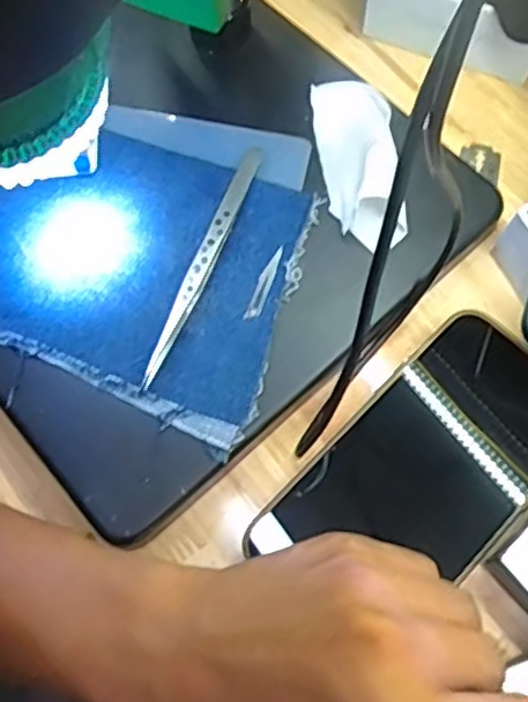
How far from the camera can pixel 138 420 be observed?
0.322 metres

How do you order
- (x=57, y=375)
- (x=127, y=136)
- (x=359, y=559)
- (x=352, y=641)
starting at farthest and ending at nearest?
(x=127, y=136)
(x=57, y=375)
(x=359, y=559)
(x=352, y=641)

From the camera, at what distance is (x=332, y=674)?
0.693 feet

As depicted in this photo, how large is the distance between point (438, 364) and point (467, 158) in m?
0.357

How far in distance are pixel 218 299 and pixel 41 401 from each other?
0.096 m

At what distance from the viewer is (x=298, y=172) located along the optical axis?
0.362 metres

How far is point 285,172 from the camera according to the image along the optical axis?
0.361 m

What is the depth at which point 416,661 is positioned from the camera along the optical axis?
8.45 inches

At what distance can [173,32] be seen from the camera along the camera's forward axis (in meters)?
0.384

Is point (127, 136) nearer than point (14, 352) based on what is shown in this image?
No

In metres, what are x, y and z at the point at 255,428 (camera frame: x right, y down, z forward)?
(-0.004, 0.035, 0.325)

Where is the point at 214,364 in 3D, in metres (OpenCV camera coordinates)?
(-0.024, 0.005, 0.329)

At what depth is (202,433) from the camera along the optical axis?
1.053ft

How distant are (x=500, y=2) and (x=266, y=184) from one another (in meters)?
0.163

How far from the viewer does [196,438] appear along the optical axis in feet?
1.052

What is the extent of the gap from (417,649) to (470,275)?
0.210m

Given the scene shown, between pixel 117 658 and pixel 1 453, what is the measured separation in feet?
0.434

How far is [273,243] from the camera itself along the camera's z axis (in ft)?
1.140

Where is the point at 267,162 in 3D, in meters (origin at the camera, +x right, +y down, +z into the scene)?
(0.001, -0.099, 0.363)

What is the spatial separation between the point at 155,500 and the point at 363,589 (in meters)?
0.115

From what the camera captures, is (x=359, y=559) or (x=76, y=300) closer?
(x=359, y=559)

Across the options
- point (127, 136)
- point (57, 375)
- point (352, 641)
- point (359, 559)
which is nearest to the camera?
point (352, 641)

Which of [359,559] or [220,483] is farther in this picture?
[220,483]
